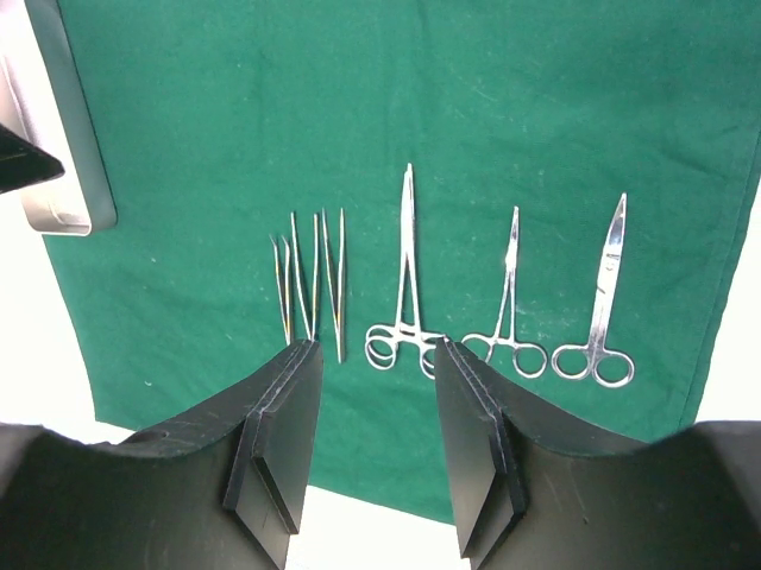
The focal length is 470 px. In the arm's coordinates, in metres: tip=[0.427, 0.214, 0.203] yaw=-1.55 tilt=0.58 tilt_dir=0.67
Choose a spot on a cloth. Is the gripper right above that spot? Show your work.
Cloth: pixel (244, 112)
Spot straight below the gripper: (478, 204)
Error right in the picture ≈ -0.179 m
Error up in the picture ≈ 0.054 m
Picture right, in the arm's axes = (cos(yaw), sin(yaw)) = (cos(-1.55), sin(-1.55)) = (0.021, -1.000)
Picture up, in the arm's axes = (-sin(yaw), cos(yaw)) = (1.000, 0.021)
Move = error right × picture right + error up × picture up = -0.179 × (0.021, -1.000) + 0.054 × (1.000, 0.021) = (0.050, 0.180) m
Target = tip + move = (0.427, 0.214) + (0.050, 0.180) = (0.477, 0.394) m
Length of the move = √(0.050² + 0.180²) = 0.187 m
Lined up (within 0.02 m)? 0.187 ≥ 0.02, so no
